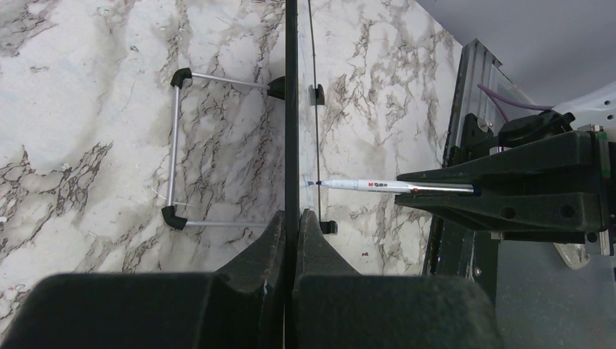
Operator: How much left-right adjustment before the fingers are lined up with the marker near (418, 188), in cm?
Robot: 9.1 cm to the right.
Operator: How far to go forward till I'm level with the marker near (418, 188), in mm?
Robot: 68 mm.
